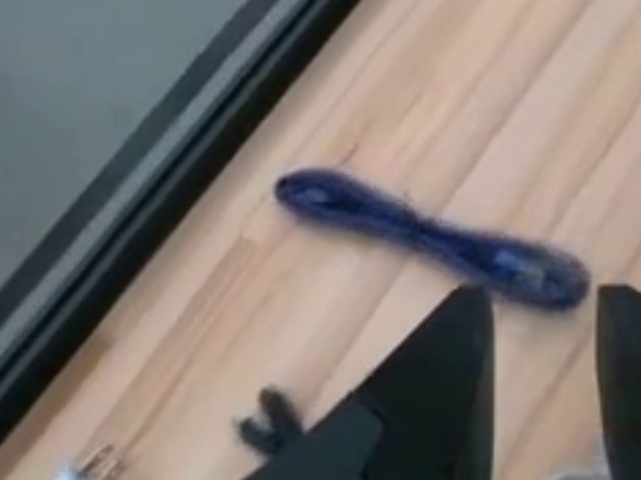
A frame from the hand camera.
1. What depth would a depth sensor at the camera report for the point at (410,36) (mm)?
487
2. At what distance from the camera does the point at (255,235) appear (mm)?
463
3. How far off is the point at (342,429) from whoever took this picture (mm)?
71
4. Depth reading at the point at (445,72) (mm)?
463
